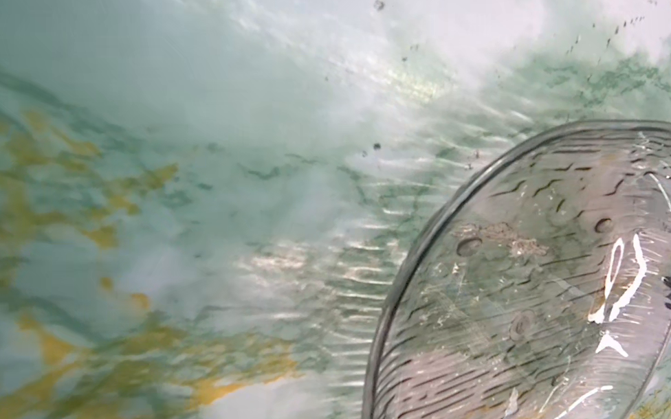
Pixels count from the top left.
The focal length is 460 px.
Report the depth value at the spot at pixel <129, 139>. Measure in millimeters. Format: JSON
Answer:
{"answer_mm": 90}
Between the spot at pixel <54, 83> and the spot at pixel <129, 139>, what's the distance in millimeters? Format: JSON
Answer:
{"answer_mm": 12}
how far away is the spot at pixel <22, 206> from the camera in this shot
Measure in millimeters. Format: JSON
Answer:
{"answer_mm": 88}
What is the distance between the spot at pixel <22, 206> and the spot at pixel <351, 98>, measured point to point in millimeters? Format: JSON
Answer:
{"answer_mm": 60}
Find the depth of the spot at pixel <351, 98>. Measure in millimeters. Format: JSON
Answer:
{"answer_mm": 102}
